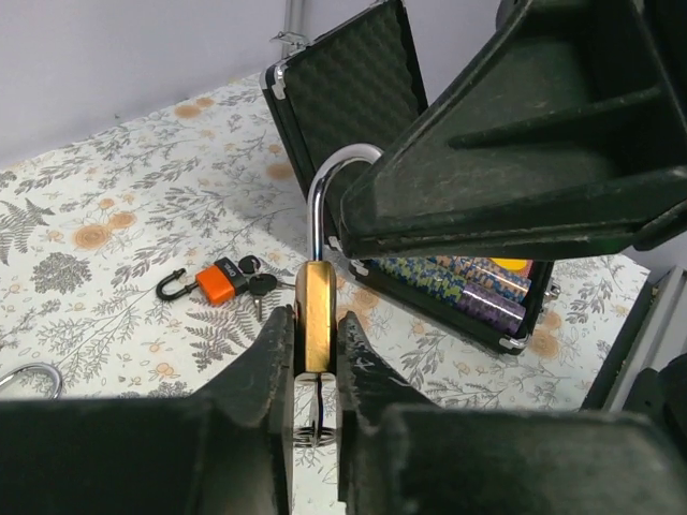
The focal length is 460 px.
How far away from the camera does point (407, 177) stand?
0.117m

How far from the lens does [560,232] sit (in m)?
0.123

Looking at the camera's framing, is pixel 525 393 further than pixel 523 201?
Yes

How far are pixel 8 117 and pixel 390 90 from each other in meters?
0.491

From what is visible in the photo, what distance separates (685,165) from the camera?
103 mm

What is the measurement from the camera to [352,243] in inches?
4.67

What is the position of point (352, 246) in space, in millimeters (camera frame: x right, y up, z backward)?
(2, 3, -120)

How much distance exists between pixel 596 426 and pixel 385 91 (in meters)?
0.616

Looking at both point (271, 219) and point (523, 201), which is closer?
point (523, 201)

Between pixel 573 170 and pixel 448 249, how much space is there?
36 millimetres

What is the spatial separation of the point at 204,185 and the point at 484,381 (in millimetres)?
424

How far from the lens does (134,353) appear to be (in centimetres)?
43.7

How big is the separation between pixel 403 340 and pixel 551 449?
1.563 ft

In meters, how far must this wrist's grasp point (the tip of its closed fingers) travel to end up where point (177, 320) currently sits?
0.362

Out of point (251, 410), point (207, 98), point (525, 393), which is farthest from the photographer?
point (207, 98)

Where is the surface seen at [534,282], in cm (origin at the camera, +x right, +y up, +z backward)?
(21.6, -2.9, -53.4)

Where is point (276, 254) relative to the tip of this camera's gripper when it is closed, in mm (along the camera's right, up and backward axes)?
(-72, 23, -404)

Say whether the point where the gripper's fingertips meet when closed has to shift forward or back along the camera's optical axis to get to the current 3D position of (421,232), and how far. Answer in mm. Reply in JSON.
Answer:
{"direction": "back", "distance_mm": 34}

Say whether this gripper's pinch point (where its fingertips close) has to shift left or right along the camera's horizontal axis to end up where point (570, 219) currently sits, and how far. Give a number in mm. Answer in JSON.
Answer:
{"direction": "right", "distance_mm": 64}

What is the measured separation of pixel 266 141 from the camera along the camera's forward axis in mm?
705

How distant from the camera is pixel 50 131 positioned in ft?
2.020

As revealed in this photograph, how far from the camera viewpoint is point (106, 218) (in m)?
0.547

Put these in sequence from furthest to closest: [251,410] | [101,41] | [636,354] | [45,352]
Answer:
[101,41], [636,354], [45,352], [251,410]

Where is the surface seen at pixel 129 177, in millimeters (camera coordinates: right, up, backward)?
(-286, 107, -602)

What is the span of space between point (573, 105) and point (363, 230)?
0.065m

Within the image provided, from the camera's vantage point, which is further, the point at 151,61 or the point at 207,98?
the point at 207,98

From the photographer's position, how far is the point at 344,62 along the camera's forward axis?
51.0 cm
